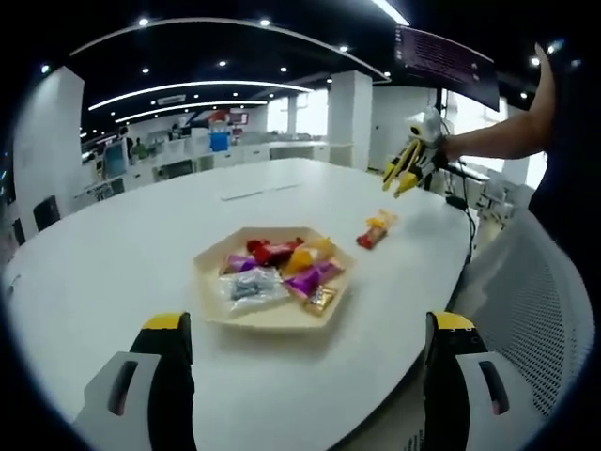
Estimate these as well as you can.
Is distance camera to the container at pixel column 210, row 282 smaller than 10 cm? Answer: no
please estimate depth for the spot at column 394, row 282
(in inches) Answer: Somewhere near 10.3 in.
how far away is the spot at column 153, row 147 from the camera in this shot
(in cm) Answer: Depth: 396.8 cm.
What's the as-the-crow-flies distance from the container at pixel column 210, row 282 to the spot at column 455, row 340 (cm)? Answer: 26.5 cm
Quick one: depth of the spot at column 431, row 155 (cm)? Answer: 33.9 cm from the camera.
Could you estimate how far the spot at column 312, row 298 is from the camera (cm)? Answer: About 21.8 cm from the camera.
